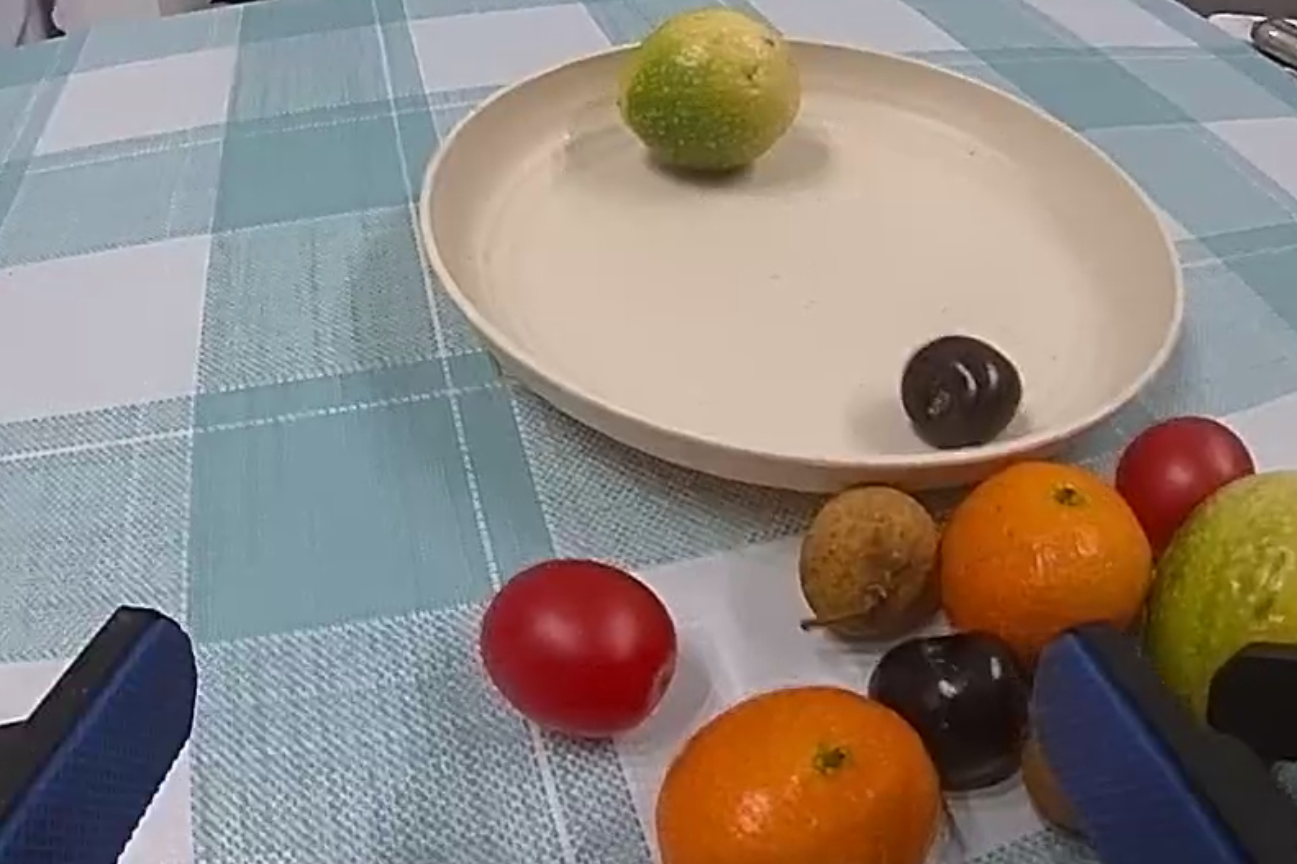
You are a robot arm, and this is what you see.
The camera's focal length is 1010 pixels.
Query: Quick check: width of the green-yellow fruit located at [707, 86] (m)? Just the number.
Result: 0.05
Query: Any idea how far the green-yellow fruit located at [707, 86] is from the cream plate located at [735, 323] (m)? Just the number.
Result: 0.07
